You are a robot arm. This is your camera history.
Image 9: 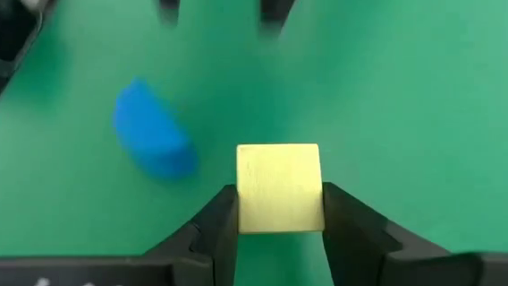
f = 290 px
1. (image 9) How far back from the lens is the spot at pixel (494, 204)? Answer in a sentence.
The spot at pixel (494, 204) sits 0.142 m from the camera.
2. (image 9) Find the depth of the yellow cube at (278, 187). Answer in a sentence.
Along the camera's viewing axis, the yellow cube at (278, 187) is 0.104 m out.
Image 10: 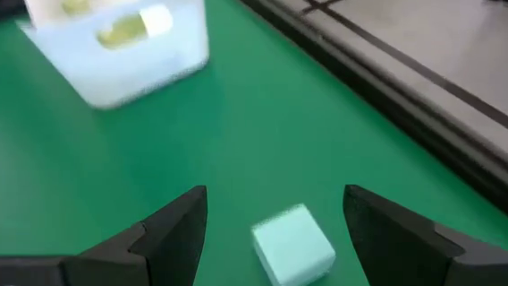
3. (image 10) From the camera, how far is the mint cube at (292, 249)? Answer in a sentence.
Relative to the camera, the mint cube at (292, 249) sits at a depth of 0.139 m.
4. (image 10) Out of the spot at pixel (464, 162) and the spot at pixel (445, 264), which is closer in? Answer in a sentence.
Comparing the spot at pixel (464, 162) with the spot at pixel (445, 264), the nearer to the camera is the spot at pixel (445, 264).
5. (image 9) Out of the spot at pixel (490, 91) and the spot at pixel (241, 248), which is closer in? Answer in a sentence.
When the spot at pixel (490, 91) and the spot at pixel (241, 248) are compared by distance to the camera, the closer is the spot at pixel (241, 248).
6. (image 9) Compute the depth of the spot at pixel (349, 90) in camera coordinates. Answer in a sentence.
The picture puts the spot at pixel (349, 90) at a depth of 0.164 m.
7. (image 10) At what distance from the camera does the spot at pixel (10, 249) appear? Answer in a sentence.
In camera coordinates, the spot at pixel (10, 249) has a depth of 0.180 m.
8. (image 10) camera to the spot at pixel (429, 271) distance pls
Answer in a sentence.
The spot at pixel (429, 271) is at a depth of 0.063 m.
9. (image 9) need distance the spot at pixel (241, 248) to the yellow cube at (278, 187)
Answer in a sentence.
The estimated distance from the yellow cube at (278, 187) to the spot at pixel (241, 248) is 0.043 m.
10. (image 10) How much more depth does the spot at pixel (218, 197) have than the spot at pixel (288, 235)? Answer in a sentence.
Along the optical axis, the spot at pixel (218, 197) is offset behind the spot at pixel (288, 235) by 0.051 m.
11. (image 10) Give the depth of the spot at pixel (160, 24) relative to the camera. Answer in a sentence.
The spot at pixel (160, 24) appears at a camera distance of 0.222 m.
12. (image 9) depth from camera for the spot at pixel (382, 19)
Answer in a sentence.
From where the picture was taken, the spot at pixel (382, 19) is about 0.186 m away.
